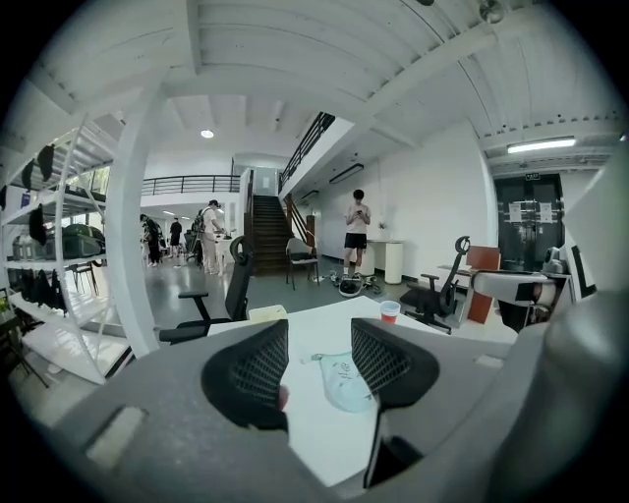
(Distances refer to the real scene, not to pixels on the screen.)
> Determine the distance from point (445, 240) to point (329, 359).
2.45m
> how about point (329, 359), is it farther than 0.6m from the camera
Nope
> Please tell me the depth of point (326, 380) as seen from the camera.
0.29m
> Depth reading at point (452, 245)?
1.73m
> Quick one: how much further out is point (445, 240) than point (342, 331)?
1.30m
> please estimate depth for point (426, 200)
2.07m
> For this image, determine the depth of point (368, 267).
2.90m
